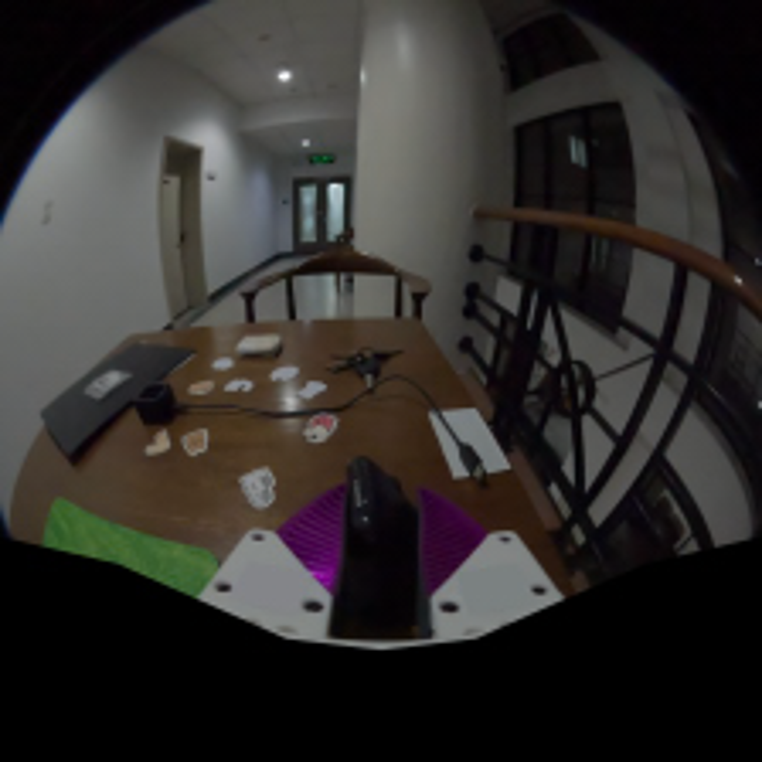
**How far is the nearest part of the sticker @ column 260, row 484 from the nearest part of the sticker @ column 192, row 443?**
0.062m

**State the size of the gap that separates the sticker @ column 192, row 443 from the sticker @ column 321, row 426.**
0.105m

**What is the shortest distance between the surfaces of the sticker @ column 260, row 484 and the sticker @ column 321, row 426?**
0.052m

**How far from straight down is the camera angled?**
59°

